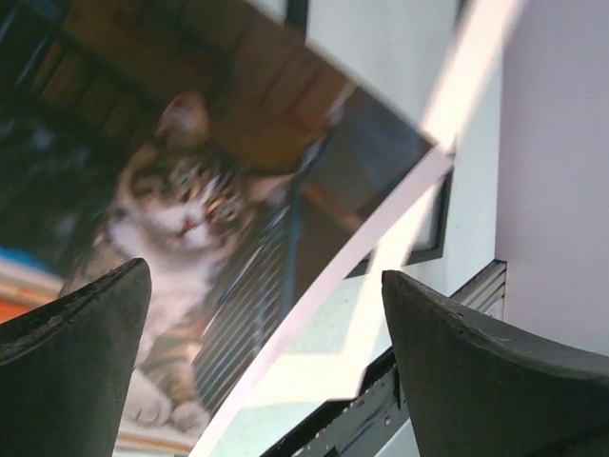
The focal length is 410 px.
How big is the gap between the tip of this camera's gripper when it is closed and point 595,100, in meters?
0.762

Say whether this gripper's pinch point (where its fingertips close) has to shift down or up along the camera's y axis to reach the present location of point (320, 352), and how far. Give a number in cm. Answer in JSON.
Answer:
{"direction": "down", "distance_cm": 12.7}

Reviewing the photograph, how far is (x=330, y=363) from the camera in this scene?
1.634ft

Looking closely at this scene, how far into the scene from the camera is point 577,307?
81.7cm

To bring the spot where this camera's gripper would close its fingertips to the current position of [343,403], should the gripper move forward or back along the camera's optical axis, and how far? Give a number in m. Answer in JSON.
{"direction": "forward", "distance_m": 0.384}

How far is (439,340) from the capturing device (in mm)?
103

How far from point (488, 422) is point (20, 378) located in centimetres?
8.8

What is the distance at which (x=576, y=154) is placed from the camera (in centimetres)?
73.9

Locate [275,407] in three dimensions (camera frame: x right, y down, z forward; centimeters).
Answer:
(-3.2, 19.2, 43.7)

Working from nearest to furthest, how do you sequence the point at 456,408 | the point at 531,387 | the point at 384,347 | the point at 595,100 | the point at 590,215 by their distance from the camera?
1. the point at 531,387
2. the point at 456,408
3. the point at 384,347
4. the point at 595,100
5. the point at 590,215

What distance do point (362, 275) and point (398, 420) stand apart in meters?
0.273

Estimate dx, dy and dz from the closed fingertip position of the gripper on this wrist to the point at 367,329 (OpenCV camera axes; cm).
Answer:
(9.7, 11.4, 39.6)

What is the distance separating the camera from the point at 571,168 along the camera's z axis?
29.51 inches

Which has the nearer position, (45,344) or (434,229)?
(45,344)

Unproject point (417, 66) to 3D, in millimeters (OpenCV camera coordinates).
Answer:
(141, -205, 531)

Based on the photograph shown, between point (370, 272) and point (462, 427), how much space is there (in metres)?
0.437

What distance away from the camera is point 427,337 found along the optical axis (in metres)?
0.110

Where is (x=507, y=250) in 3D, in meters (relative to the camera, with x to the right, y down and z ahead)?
(0.411, 0.046, 0.871)

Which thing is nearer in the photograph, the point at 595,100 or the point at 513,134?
the point at 595,100

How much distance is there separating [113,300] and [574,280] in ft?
2.920

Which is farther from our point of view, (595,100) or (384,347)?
(595,100)

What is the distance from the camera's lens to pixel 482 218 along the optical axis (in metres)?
0.758

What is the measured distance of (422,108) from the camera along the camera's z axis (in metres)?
0.554

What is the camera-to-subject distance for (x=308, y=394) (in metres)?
0.476

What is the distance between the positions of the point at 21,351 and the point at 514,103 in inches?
33.83

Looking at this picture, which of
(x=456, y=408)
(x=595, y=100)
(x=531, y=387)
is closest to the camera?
(x=531, y=387)

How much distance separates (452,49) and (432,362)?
0.579 meters
